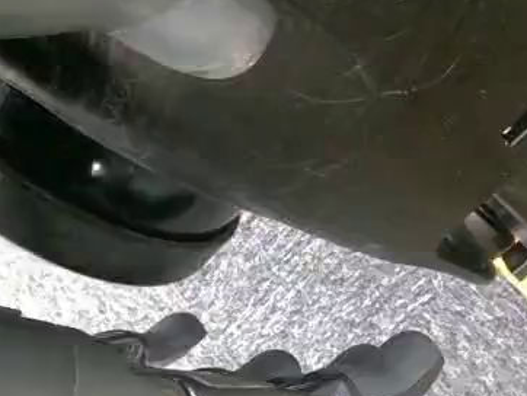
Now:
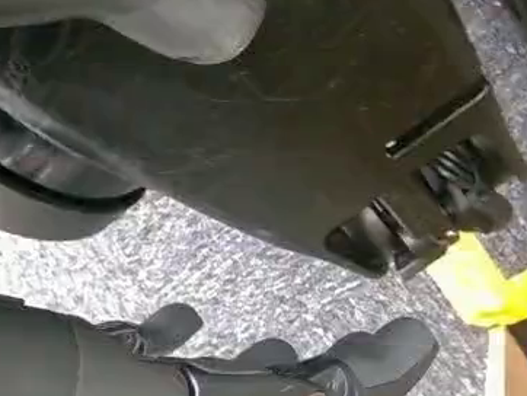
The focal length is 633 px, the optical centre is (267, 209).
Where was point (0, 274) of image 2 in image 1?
hidden
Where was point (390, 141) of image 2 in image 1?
[507, 127]
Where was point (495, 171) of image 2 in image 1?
out of view
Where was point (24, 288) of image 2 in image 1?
hidden
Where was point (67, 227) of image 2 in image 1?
[168, 263]
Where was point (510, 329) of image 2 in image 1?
out of view
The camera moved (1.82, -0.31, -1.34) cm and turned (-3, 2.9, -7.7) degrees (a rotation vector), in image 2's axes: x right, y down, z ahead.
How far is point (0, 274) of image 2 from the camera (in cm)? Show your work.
In image 1: hidden, so can't triangulate
Depth ≈ 57.7 cm
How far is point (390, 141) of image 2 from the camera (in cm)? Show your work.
In image 1: (507, 127)
Lens distortion: small
Corrected for the turn = (507, 127) rotated by (3, -2.9, 7.7) degrees = (483, 125)
Parallax in x = 483 - 390 = 93 px
Pixels from centre = 483 - 267 = 216 px
Depth = (focal length · move right - pixels from centre · move ahead) / parallax = (633 · 1.82 - 216 · (-1.34)) / 93 = (1152.06 - (-289.44)) / 93 = 1441.5 / 93 = 15.5 cm
